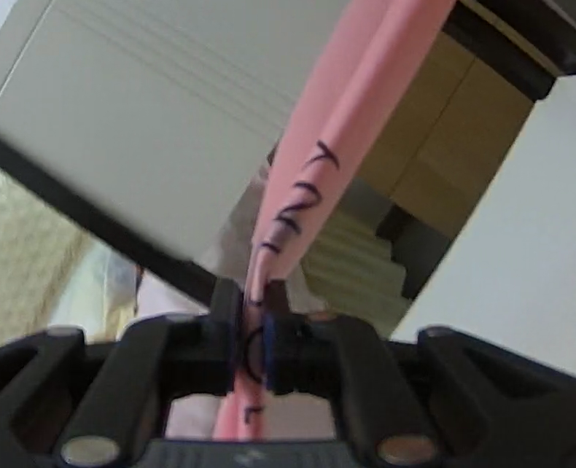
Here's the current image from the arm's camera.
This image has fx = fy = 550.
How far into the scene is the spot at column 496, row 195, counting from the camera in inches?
Around 17.5in.
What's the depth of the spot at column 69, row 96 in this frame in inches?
Around 16.7in.
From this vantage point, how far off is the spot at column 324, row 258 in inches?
Around 34.1in.
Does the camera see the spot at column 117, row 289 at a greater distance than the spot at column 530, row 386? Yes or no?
Yes.
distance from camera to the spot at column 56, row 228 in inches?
Around 48.5in.
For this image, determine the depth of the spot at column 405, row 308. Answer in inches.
Around 33.5in.
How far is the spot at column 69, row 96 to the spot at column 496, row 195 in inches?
Around 15.0in.
